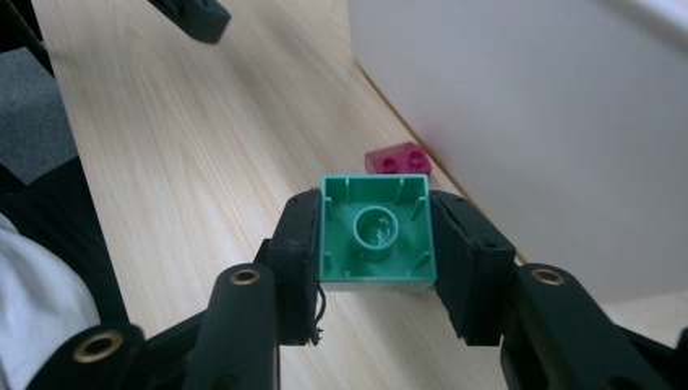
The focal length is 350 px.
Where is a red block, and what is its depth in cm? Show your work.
Location: (399, 158)
Edge pixels: (365, 157), (427, 159)
Size in the image = √((427 − 365)² + (159 − 157)²) = 62 px
Real size ≈ 3.7 cm
Depth = focal length × real size / size in the image = 350 × 3.7 / 62 = 20.9 cm
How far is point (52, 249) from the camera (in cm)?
29.1
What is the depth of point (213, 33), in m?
0.170
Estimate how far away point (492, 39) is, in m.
0.130
